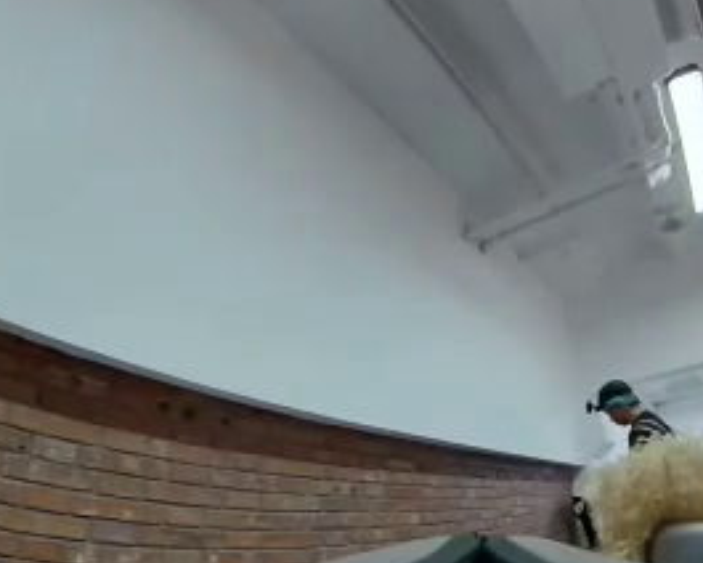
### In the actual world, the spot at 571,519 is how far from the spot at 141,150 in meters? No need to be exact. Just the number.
3.7

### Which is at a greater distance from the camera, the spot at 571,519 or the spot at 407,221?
spot at 571,519

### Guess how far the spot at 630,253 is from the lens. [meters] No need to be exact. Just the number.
3.2

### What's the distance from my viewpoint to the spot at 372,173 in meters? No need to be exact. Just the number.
2.1

